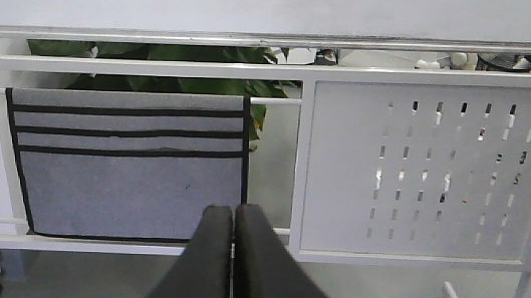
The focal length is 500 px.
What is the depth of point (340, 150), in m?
0.857
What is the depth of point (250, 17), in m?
0.772
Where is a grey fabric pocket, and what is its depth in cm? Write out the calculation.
Location: (115, 164)
Opposite edges: (16, 162), (247, 170)
Apparent size = sqrt((247 - 16)**2 + (170 - 162)**2) = 231 px
Real size ~ 41.1 cm
Distance = focal length * real size / apparent size = 500 * 41.1 / 231 = 89.0 cm
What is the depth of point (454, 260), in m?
0.933
